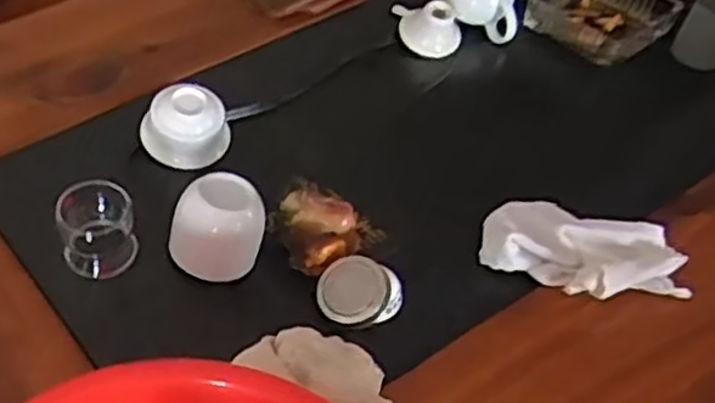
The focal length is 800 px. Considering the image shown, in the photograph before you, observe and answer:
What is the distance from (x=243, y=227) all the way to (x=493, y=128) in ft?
1.183

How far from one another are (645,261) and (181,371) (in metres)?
0.393

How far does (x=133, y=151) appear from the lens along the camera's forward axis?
74.4 cm

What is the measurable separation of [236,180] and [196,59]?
0.276 meters

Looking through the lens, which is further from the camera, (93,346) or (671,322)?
(671,322)

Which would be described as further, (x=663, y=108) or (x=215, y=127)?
(x=663, y=108)

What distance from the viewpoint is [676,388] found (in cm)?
64.8

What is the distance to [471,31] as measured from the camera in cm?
94.3

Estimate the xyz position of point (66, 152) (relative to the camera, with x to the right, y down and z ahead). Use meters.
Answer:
(-0.273, -0.048, 0.730)

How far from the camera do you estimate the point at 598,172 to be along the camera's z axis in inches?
35.64

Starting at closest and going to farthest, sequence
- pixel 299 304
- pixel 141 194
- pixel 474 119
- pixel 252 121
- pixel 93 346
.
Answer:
pixel 93 346
pixel 299 304
pixel 141 194
pixel 252 121
pixel 474 119

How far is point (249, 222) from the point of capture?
0.655 metres

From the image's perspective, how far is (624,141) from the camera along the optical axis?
0.923 meters

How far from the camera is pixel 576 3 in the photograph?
99.3cm

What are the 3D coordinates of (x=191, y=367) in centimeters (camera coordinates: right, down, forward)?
(-10.4, 10.4, 49.0)

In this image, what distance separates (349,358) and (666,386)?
240mm

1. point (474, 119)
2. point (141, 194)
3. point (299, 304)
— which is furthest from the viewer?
point (474, 119)

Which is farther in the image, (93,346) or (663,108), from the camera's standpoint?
(663,108)

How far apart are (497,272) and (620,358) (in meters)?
0.114

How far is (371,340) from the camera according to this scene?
26.19 inches

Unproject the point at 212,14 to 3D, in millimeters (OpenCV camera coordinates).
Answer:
(-161, -203, 891)

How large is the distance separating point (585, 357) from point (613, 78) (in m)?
0.380

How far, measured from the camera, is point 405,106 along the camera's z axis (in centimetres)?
89.8
